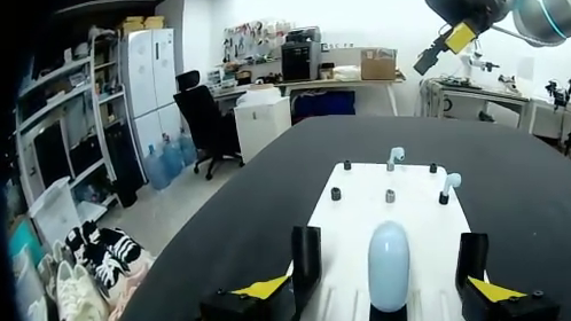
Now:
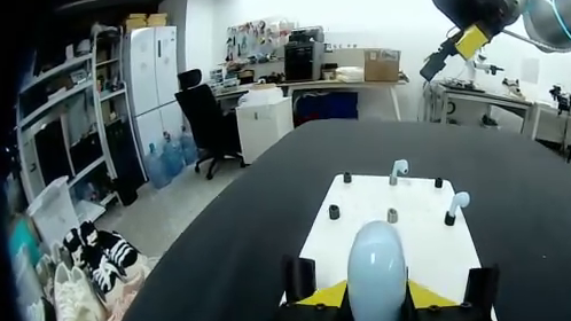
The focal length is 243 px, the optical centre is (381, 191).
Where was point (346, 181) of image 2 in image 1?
[346, 168]
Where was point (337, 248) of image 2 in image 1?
[340, 224]
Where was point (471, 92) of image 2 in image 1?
[468, 89]
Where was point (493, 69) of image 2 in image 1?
[489, 66]
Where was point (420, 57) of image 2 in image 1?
[414, 54]
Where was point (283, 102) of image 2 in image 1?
[281, 102]
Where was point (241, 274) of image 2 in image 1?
[247, 251]
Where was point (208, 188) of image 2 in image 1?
[207, 188]
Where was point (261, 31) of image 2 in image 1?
[258, 32]
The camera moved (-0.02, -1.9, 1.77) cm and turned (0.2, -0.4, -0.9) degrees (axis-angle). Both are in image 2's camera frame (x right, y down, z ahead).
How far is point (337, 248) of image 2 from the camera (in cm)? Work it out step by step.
In image 1: (340, 224)
Lens distortion: small
Corrected for the turn = (340, 224) rotated by (-0.2, 0.4, 0.9) degrees = (341, 224)
Shift in y = 224 - 248 = -24 px
Pixels from centre = 224 - 191 = 33 px
Depth = (focal length · move down - pixels from centre · move ahead) / shift = (243 · (-1.9) - 33 · 1.77) / (-24) = (-461.7 - 58.41) / (-24) = -520.11 / (-24) = 21.7 cm
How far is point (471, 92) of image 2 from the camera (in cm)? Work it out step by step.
In image 1: (468, 89)
Lens distortion: too large to triangulate
Depth by eye ≈ 200.1 cm
